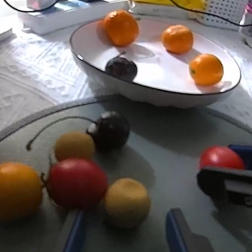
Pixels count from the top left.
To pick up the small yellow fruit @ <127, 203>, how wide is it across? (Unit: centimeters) 2.4cm
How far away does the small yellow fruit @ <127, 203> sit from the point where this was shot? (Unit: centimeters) 11.8cm
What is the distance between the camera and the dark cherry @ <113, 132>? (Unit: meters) 0.149m
